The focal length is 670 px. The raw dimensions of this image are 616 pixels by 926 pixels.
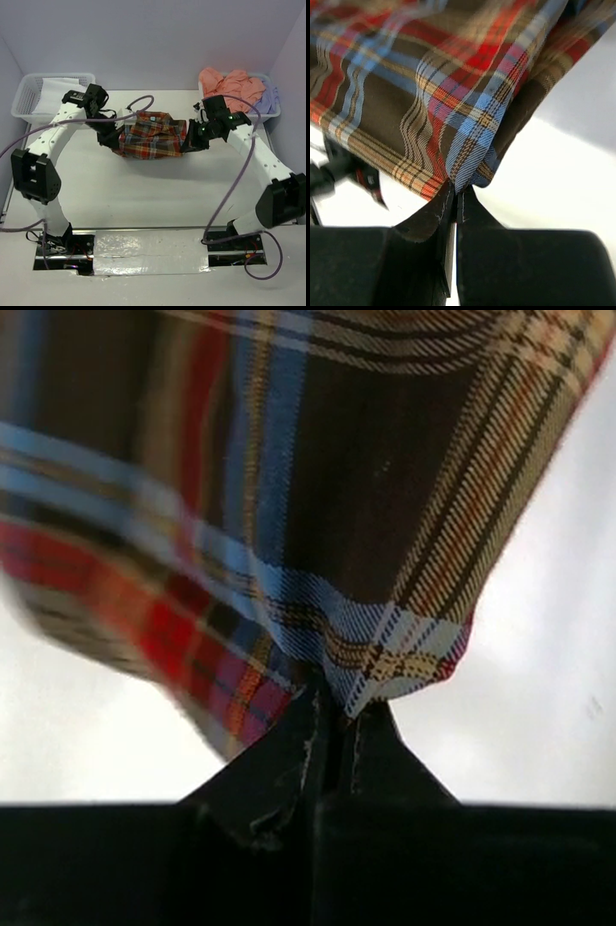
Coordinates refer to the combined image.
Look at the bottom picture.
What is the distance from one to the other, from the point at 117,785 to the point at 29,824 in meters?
0.304

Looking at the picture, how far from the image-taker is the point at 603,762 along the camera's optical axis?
1.140ft

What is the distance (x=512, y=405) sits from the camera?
0.113 meters

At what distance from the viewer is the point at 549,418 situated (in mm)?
114

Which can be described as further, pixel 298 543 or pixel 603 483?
pixel 603 483

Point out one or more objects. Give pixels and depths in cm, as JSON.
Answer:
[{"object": "cloth", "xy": [253, 428], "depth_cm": 16.2}]

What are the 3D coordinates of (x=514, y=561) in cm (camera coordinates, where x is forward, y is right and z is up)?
(31.5, 9.9, 2.7)

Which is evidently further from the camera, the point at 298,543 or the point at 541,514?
the point at 541,514

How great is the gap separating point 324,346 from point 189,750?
0.219m

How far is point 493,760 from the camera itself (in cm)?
34.0

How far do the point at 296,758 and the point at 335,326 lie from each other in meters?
0.099

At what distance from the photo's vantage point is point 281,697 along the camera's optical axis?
15.8 centimetres

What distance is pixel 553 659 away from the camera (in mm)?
330

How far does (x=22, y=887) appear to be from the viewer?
3.3 centimetres

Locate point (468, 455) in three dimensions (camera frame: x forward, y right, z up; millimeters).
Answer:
(115, 28, 28)

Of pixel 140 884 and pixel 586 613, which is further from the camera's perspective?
pixel 586 613

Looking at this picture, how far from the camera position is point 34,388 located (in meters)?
0.232

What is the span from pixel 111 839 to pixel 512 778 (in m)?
0.339
